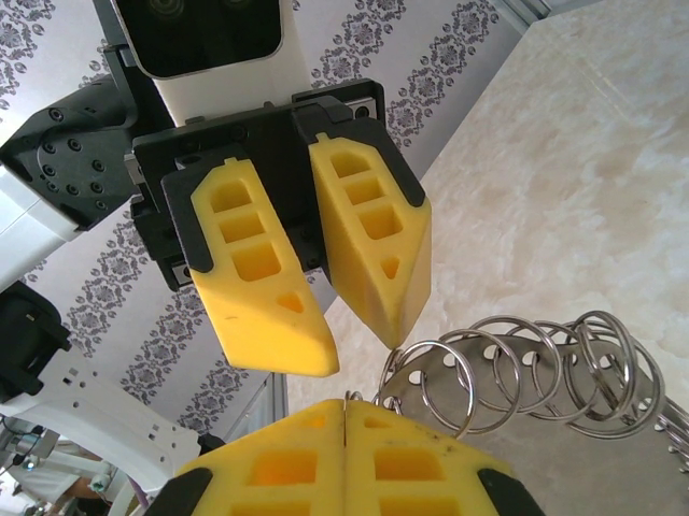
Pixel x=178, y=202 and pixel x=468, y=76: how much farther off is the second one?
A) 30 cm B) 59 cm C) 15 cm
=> B
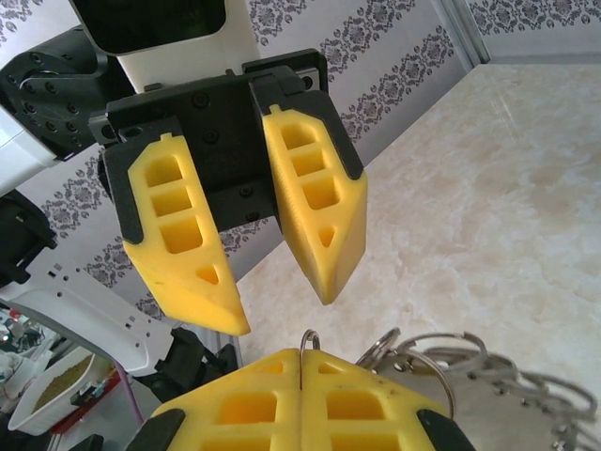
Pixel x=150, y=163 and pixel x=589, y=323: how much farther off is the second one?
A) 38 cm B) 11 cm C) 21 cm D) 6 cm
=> C
